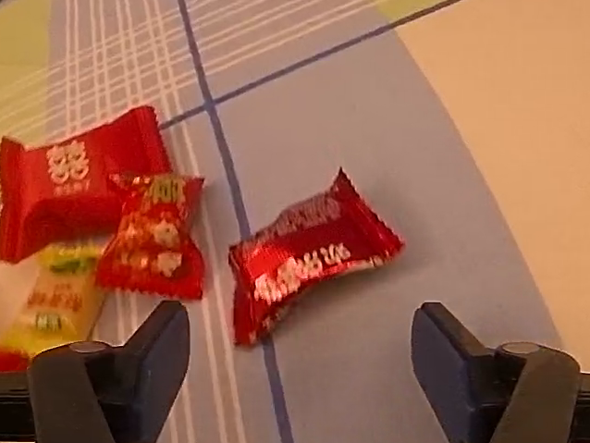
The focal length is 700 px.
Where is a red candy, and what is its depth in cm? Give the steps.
Location: (313, 252)
Opposite edges: (233, 307), (372, 211)
Apparent size = √((372 − 233)² + (307 − 211)²) = 169 px
Physical size ≈ 4.9 cm
Distance from the camera = focal length × physical size / apparent size = 700 × 4.9 / 169 = 20.3 cm
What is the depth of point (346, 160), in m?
0.231
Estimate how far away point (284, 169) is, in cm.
23.7
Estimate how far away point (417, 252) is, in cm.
19.9
